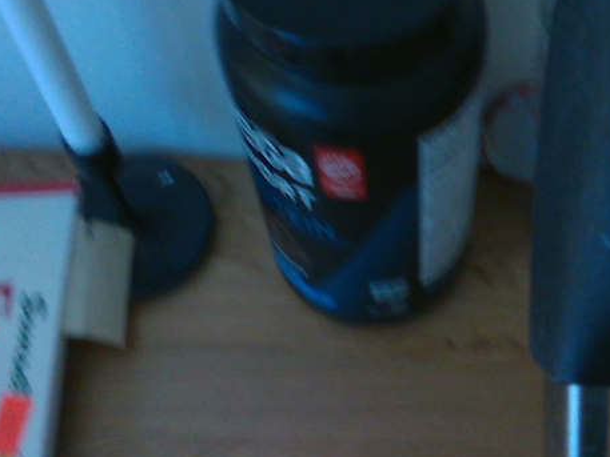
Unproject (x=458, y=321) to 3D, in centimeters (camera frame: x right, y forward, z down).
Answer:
(9.6, 50.2, 5.8)

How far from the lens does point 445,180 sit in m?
0.409

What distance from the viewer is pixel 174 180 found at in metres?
0.562

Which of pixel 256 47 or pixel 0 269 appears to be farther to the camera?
pixel 0 269

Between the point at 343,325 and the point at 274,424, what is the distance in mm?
74

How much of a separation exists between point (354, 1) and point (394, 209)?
118mm

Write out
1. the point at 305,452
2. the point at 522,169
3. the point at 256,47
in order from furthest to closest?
1. the point at 522,169
2. the point at 305,452
3. the point at 256,47

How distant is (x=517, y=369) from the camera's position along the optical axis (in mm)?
483

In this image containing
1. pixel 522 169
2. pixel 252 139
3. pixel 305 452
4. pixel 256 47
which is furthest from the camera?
pixel 522 169

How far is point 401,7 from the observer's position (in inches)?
12.74

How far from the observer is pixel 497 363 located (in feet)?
1.595

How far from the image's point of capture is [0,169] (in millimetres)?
590

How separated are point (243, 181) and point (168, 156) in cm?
5.9

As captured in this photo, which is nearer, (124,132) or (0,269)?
(0,269)

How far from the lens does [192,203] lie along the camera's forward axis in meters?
0.552

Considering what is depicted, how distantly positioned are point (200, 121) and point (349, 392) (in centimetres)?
20.9

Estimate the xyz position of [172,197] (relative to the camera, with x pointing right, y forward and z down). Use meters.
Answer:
(-0.089, 0.555, -0.021)

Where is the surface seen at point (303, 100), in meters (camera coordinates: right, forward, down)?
(-0.001, 0.345, -0.055)

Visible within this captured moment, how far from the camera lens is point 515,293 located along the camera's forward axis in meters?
0.509

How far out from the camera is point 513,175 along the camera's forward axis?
1.745 ft

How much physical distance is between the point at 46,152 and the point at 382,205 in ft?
0.984

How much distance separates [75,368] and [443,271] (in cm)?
23.1

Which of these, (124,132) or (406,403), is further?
(124,132)
